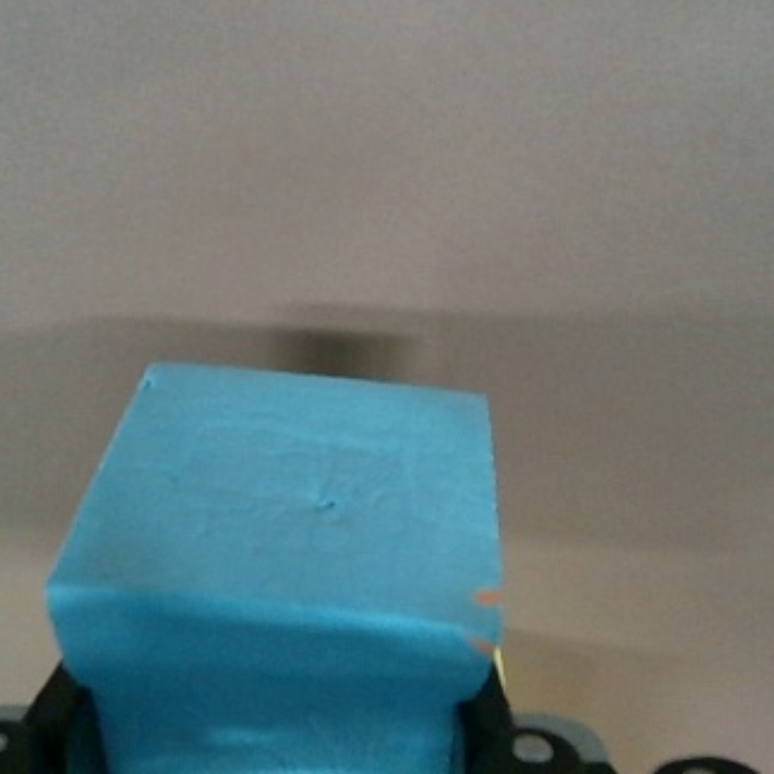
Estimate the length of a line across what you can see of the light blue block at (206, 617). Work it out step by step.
Actual span ≈ 5.9 cm
Edge pixels: (49, 603), (498, 644)
Span in the image = √((498 - 49)² + (644 - 603)²) = 451 px
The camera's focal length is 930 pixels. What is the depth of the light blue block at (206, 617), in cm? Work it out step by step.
Depth = focal length × actual span / span in the image = 930 × 5.9 / 451 = 12.2 cm
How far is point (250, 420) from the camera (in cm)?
15.2
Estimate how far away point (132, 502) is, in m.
0.132
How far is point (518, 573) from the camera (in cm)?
23.5
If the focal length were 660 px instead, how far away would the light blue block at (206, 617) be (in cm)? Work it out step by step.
Depth = focal length × actual span / span in the image = 660 × 5.9 / 451 = 8.6 cm
